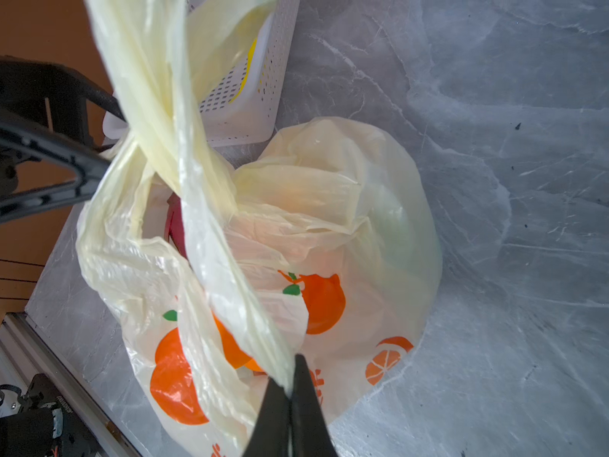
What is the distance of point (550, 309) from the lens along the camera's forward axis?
21.0cm

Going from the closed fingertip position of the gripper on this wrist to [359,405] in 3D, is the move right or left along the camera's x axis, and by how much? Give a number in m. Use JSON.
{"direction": "right", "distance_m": 0.054}

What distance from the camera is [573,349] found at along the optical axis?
200mm

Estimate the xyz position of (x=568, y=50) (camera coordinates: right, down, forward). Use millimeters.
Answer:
(251, -159, 255)

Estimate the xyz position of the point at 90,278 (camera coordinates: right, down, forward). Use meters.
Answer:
(-0.121, 0.026, 0.138)

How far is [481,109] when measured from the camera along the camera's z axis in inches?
10.62

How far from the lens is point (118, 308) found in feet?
0.490

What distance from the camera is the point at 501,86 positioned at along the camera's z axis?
0.269 metres

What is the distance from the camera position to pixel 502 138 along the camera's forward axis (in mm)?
256

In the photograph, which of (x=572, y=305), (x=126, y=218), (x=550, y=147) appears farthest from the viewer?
(x=550, y=147)

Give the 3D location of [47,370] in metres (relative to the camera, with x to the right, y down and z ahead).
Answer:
(-0.442, 0.227, 0.419)

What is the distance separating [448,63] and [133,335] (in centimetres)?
38.5

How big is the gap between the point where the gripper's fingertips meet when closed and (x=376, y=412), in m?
0.185

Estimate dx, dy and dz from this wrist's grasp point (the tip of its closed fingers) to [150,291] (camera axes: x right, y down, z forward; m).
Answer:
(-0.084, -0.015, 0.046)

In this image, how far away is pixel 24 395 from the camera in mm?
405

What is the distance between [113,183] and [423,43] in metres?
0.364

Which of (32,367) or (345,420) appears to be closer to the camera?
(345,420)

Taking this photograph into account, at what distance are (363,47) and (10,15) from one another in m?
0.648

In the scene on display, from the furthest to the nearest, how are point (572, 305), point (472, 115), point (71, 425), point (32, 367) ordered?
1. point (32, 367)
2. point (71, 425)
3. point (472, 115)
4. point (572, 305)

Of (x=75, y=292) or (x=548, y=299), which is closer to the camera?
(x=548, y=299)

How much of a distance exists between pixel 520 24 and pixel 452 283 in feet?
0.881

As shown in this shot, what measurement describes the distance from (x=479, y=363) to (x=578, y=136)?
0.662ft

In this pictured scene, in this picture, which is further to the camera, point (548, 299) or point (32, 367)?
point (32, 367)

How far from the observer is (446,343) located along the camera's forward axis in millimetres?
229

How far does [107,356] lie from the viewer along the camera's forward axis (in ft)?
1.227

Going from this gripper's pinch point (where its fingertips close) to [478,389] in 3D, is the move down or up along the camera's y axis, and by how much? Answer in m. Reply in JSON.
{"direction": "down", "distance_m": 0.070}
